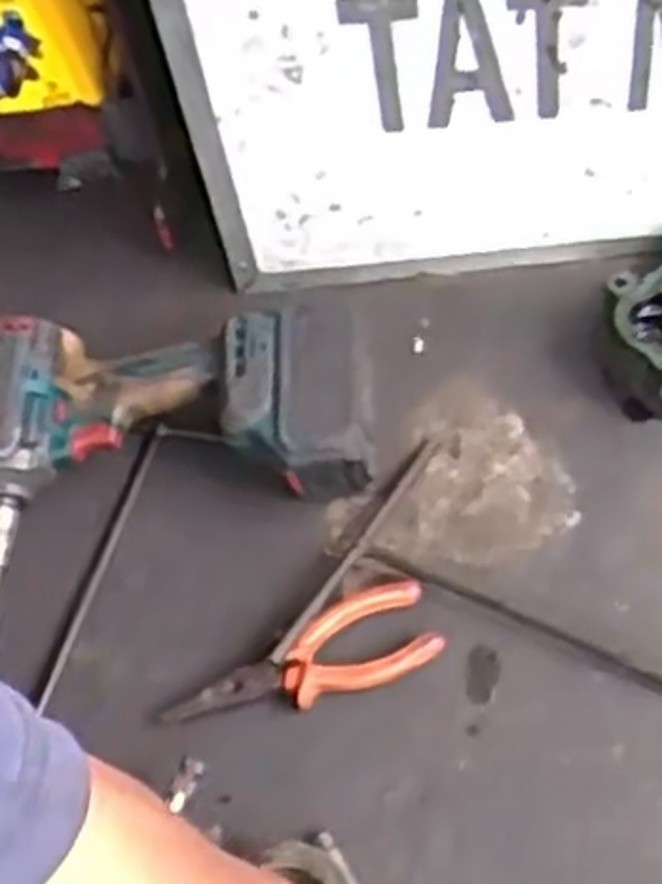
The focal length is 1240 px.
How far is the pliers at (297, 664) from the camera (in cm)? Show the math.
Edges: (162, 713), (421, 596)
True span parallel to the image plane ≈ 16.2 cm
Span in pixels = √((421 - 162)² + (713 - 596)²) = 284 px
Distance from the camera = focal length × true span / span in pixels = 1240 × 16.2 / 284 = 70.7 cm
